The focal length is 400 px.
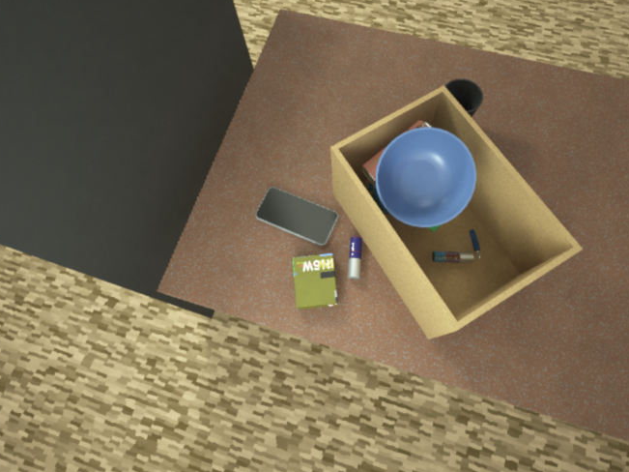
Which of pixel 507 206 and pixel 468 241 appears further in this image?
pixel 468 241

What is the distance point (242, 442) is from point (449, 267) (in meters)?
0.933

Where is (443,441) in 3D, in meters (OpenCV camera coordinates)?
(0.391, 0.615, 1.223)

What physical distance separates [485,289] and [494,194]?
16.1cm

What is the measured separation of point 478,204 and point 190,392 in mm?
1079

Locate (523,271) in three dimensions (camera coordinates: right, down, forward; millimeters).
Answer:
(345, 58, 659)

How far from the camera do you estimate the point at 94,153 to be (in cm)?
64.7

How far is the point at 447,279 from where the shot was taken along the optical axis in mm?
679

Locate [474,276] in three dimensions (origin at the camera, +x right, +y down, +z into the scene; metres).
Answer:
(0.272, 0.067, 0.677)

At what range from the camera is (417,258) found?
2.273 feet

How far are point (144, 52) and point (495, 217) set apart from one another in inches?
25.58

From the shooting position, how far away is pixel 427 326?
615 millimetres

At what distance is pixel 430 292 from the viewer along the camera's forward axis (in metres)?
0.510

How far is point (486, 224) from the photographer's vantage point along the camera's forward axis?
68.9 centimetres

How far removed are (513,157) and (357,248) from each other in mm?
347

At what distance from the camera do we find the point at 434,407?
1253mm

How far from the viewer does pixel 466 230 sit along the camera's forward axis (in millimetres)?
702

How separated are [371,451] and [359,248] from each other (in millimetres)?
831

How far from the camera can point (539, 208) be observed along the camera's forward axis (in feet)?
1.756
